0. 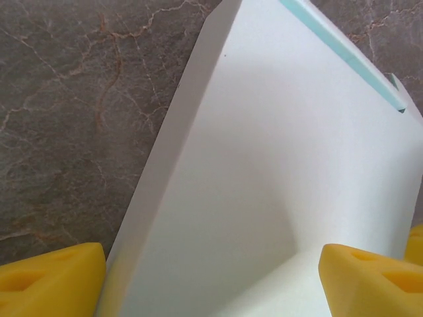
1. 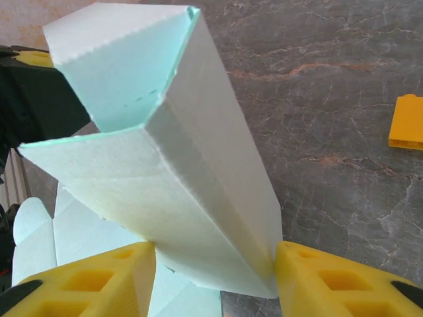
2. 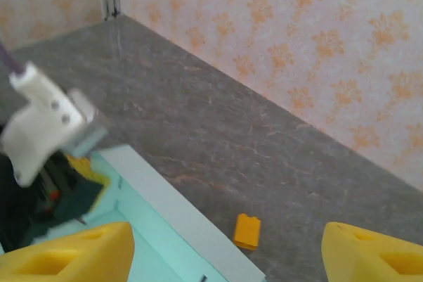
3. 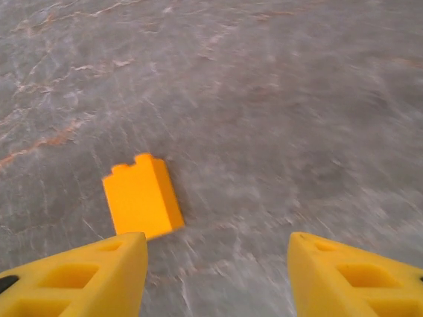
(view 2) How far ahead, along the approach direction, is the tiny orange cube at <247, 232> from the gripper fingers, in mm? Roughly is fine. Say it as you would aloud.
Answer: Two hundred five millimetres.
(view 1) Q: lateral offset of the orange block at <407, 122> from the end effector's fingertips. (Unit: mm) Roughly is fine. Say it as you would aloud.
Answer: Right by one hundred forty-eight millimetres.
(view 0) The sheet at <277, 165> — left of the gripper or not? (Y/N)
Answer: N.
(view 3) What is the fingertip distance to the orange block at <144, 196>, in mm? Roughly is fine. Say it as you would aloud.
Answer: Sixty-seven millimetres.
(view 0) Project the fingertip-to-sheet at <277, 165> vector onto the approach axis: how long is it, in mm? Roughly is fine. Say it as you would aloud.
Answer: Sixteen millimetres.
